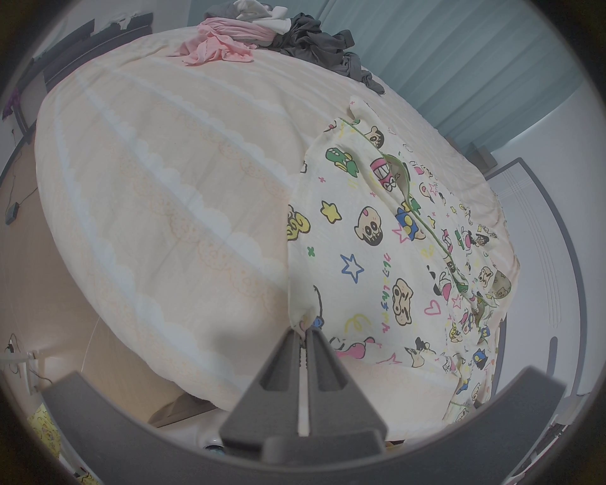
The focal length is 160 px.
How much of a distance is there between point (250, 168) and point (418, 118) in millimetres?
1006

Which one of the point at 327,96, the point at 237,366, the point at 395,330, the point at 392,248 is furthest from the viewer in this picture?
the point at 327,96

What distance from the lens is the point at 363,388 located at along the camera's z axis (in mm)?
108

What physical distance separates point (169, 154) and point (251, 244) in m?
0.113

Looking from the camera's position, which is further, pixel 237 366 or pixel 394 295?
pixel 394 295

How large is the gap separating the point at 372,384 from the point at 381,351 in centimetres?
4.2

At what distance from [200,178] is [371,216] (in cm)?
15.9

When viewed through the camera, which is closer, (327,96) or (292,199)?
(292,199)

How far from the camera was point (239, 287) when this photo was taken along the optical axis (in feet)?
0.339

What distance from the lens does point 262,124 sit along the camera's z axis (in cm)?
15.9

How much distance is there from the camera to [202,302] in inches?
3.63

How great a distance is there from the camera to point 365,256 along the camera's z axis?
135 mm

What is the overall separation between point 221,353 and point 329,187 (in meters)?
0.157

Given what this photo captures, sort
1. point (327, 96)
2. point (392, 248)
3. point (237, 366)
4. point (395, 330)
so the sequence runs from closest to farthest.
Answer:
point (237, 366)
point (395, 330)
point (392, 248)
point (327, 96)

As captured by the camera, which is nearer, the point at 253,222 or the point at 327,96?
the point at 253,222

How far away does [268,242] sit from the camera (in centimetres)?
11.9

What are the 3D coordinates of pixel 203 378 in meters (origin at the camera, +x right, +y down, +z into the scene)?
(-0.069, 0.095, 0.082)

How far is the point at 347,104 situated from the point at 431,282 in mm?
351

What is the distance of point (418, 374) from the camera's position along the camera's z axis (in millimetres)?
129

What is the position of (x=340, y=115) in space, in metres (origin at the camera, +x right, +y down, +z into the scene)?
(0.066, -0.218, 0.232)

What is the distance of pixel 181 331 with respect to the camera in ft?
0.274

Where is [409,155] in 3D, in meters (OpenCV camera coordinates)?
(0.207, -0.168, 0.254)

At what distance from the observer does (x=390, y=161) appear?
177mm
